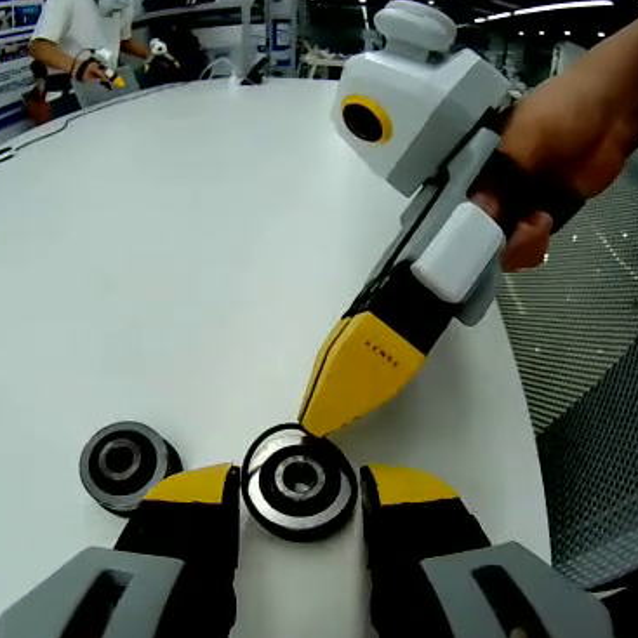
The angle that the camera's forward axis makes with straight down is 48°.
